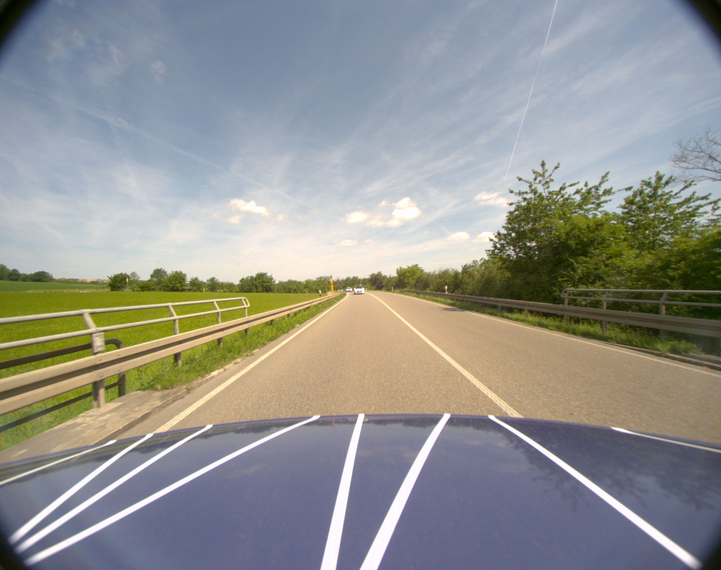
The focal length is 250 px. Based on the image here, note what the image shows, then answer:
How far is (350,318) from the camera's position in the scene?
41.6 ft

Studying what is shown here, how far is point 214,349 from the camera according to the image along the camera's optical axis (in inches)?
221

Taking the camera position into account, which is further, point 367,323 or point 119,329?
point 119,329

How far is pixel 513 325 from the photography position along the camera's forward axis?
9.89 metres

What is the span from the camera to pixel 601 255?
10.2 meters

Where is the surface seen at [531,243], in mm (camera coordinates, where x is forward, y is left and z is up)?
(12434, -8352, 2179)

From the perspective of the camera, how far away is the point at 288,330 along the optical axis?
920cm

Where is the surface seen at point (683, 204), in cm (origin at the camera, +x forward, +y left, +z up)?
(1079, -1372, 352)

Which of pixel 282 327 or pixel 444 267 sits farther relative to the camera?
pixel 444 267

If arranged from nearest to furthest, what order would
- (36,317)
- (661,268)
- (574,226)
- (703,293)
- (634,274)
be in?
(703,293), (661,268), (634,274), (574,226), (36,317)

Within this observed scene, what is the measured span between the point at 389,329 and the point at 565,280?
8319mm

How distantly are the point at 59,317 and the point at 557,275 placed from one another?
3775 cm

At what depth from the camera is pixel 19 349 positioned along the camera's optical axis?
12792 millimetres

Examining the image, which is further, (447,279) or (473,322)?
(447,279)

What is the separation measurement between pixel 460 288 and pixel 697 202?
14.2 m

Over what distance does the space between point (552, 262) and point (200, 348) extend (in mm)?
13633

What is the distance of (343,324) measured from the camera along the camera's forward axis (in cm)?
1100

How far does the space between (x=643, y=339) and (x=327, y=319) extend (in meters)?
11.9

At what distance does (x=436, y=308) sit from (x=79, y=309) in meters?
39.0

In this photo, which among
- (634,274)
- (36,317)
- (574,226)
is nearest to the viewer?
(634,274)

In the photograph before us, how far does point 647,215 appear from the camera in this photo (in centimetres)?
1225

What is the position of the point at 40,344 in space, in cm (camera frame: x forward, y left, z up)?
(1371, 1739, -307)

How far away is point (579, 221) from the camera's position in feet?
35.6
